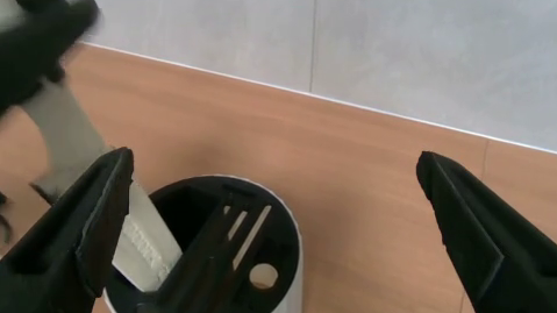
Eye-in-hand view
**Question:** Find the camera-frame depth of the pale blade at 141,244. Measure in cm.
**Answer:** 24.0 centimeters.

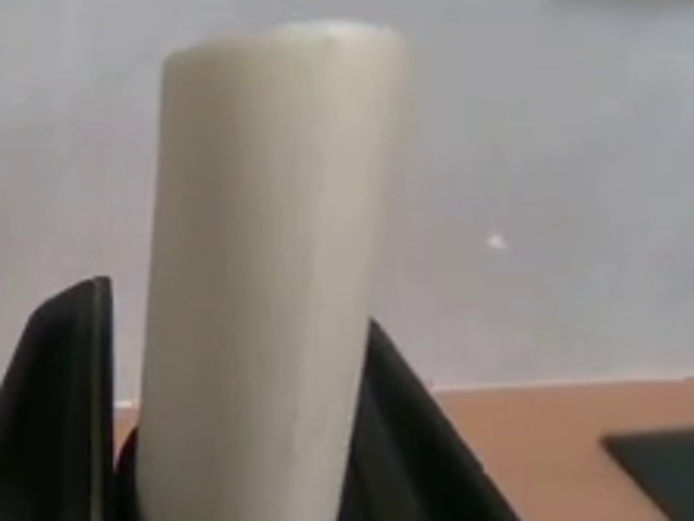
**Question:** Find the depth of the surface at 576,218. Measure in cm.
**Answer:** 86.4 centimeters.

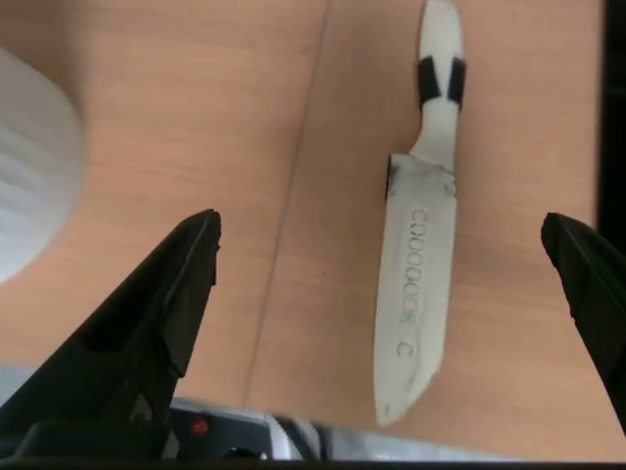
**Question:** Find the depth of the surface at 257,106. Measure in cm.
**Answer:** 31.7 centimeters.

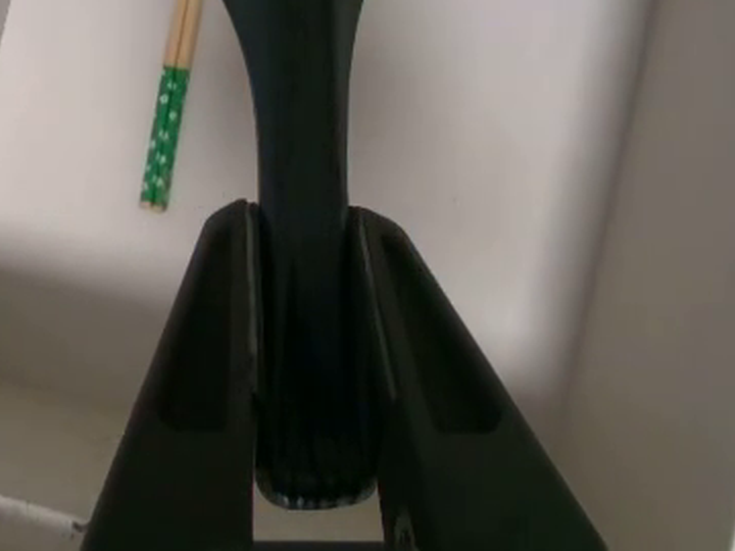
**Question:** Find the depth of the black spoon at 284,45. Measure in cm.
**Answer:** 12.3 centimeters.

